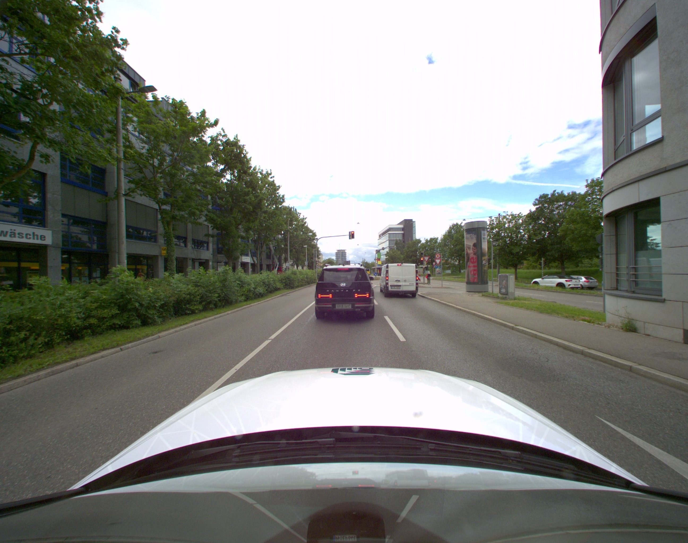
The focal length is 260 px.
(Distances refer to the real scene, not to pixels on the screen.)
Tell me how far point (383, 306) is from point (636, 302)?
7.15 meters

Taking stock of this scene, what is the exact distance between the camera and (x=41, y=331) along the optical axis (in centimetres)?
480

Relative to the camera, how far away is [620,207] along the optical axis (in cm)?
597

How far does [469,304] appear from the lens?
34.3ft

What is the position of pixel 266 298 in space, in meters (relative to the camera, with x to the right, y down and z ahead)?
(-4.91, 1.69, 15.29)

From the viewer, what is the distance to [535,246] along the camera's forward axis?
36.2 meters

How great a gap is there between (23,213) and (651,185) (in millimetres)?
22781

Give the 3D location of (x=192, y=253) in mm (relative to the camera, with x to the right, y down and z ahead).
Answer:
(-15311, -1602, 25229)

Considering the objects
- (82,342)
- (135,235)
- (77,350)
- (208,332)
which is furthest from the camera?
(135,235)

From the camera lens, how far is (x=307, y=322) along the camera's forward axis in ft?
25.3

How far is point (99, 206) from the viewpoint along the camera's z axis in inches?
651

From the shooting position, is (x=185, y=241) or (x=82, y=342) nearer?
(x=82, y=342)

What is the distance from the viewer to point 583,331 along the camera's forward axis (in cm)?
575

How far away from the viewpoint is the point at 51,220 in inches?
525

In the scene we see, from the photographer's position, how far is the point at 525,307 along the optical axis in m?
9.40

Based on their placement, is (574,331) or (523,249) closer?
(574,331)

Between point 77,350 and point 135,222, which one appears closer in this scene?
point 77,350

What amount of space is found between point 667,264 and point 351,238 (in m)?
28.4

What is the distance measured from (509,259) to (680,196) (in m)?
38.0

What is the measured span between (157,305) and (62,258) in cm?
1167

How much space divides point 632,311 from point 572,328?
45.3 inches

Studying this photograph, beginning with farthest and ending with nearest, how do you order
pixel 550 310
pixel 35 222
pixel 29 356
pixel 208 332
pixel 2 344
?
pixel 35 222
pixel 550 310
pixel 208 332
pixel 29 356
pixel 2 344

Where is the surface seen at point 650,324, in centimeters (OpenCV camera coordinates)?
(616, 109, 525)
